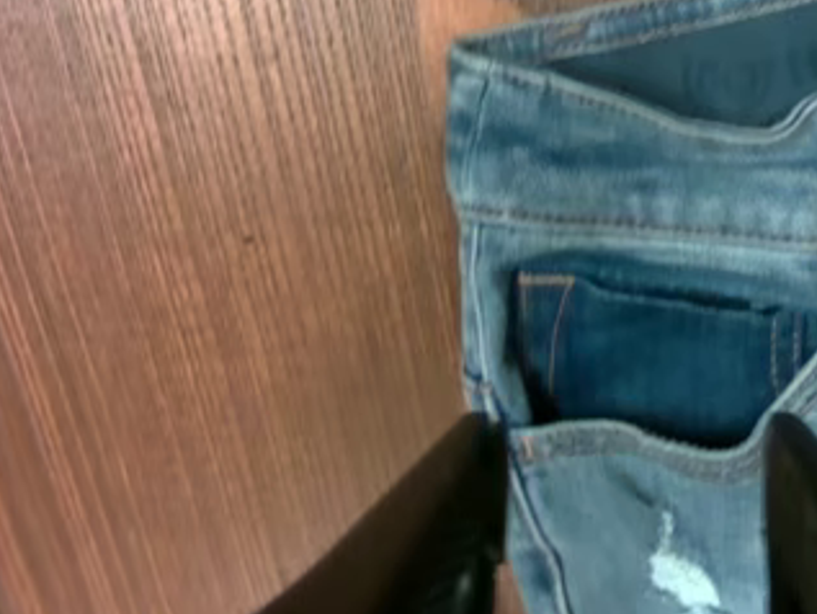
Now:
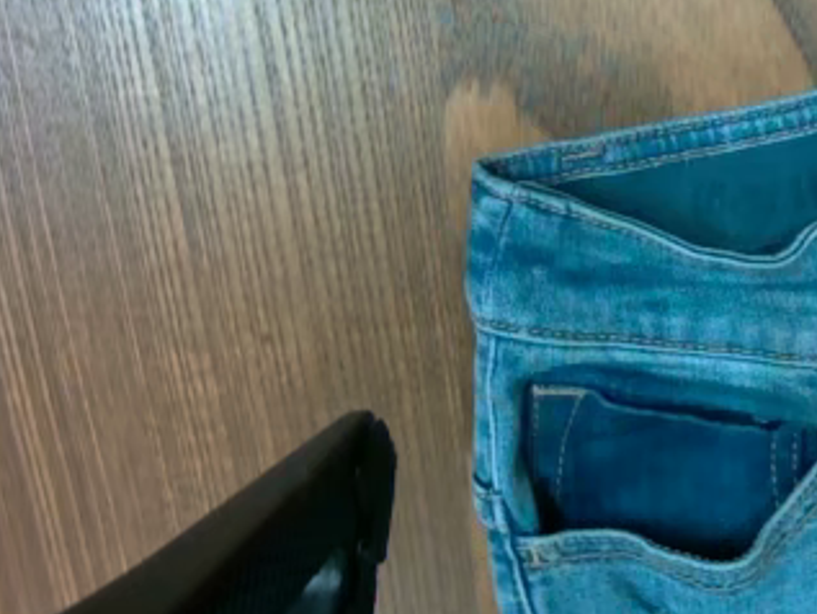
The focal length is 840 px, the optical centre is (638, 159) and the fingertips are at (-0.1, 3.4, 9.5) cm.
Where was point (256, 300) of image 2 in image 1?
[235, 200]
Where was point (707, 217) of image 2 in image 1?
[698, 94]
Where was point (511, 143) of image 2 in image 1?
[489, 23]
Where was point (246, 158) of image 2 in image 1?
[214, 51]
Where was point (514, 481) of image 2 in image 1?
[503, 372]
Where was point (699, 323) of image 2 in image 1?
[691, 204]
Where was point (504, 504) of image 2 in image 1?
[494, 397]
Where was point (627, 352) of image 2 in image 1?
[616, 236]
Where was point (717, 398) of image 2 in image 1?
[712, 284]
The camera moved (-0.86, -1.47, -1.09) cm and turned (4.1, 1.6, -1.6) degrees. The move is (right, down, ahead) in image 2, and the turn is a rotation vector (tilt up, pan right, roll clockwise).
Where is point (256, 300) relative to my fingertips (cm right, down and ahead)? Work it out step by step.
In image 1: (235, 200)
Lens distortion: small
Corrected for the turn = (235, 200) rotated by (-4.1, -1.6, 1.6) degrees = (201, 250)
Parallax in x = 201 − 256 = -55 px
Pixels from centre = 201 − 638 = -437 px
Depth = (focal length × move right − pixels from centre × move ahead) ÷ parallax = (840 × (-0.86) − (-437) × (-1.09)) ÷ (-55) = (-722.4 − 476.33) ÷ (-55) = -1198.73 ÷ (-55) = 21.8 cm
Right of the camera = (x − centre x) × depth ÷ focal length = (256 − 638) × 21.8 ÷ 840 = -9.9 cm
Down from the camera = (y − centre y) × depth ÷ focal length = (300 − 159) × 21.8 ÷ 840 = 3.7 cm
Offset = (right, down, depth) − fingertips = (-9.9, 3.7, 21.8) − (-0.1, 3.4, 9.5) = (-9.8, 0.3, 12.3) cm
Between the fingers? no
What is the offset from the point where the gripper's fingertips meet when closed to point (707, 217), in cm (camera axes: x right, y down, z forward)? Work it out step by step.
In image 1: (698, 94)
Lens distortion: small
Corrected for the turn = (698, 94) rotated by (-4.1, -1.6, 1.6) degrees = (675, 156)
Parallax in y = 156 − 217 = -61 px
Pixels from centre = 156 − 159 = -3 px
Depth = (focal length × move down − pixels from centre × move ahead) ÷ parallax = (840 × (-1.47) − (-3) × (-1.09)) ÷ (-61) = (-1234.8 − 3.27) ÷ (-61) = -1238.07 ÷ (-61) = 20.3 cm
Right of the camera = (x − centre x) × depth ÷ focal length = (707 − 638) × 20.3 ÷ 840 = 1.7 cm
Down from the camera = (y − centre y) × depth ÷ focal length = (217 − 159) × 20.3 ÷ 840 = 1.4 cm
Offset = (right, down, depth) − fingertips = (1.7, 1.4, 20.3) − (-0.1, 3.4, 9.5) = (1.8, -2.0, 10.8) cm
Between the fingers? no
